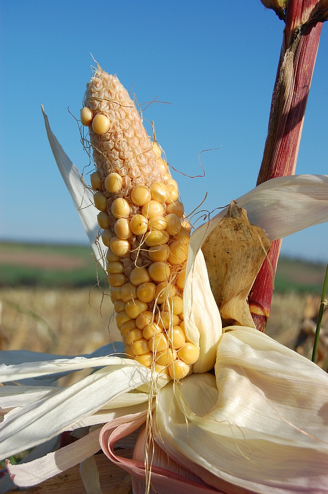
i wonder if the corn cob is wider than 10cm No.
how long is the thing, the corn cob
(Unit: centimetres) Around 15.8cm, longest side.
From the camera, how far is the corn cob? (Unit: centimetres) I'd say 25.8cm.
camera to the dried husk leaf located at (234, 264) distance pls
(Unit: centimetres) The dried husk leaf located at (234, 264) sits about 26.4cm away.
